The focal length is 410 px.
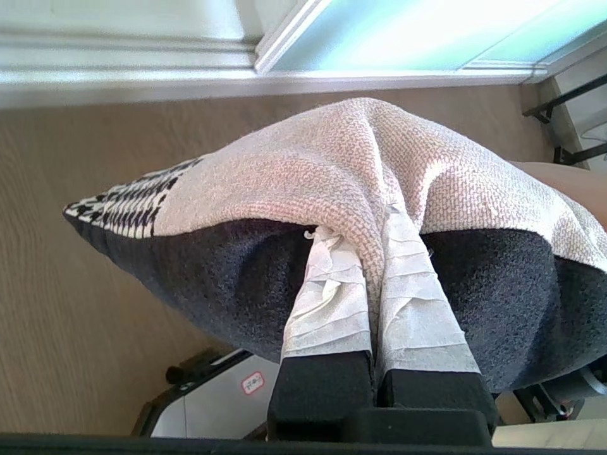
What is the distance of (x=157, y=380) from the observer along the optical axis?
0.774 metres

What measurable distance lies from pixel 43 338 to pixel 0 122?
1.201 feet

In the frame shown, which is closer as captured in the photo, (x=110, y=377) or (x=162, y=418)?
(x=162, y=418)

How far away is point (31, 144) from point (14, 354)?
354 millimetres

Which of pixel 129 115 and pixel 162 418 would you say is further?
pixel 129 115

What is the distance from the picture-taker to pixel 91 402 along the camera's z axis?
711 millimetres

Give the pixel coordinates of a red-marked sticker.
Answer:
(253, 382)

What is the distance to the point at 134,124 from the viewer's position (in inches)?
33.04

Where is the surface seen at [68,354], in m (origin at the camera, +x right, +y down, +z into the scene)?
(-0.396, 0.215, 0.704)

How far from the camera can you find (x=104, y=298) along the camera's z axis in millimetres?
750

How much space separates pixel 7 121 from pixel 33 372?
41.8 cm

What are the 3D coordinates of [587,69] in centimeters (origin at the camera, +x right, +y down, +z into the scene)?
(120.3, -66.8, 167.1)

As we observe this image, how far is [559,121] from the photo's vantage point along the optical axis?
1.802 m

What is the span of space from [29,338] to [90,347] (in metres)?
0.091

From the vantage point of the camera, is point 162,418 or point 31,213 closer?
point 162,418

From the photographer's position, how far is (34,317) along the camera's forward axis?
2.258 ft

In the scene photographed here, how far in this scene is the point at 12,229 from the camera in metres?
0.691

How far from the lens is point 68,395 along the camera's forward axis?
69.4cm
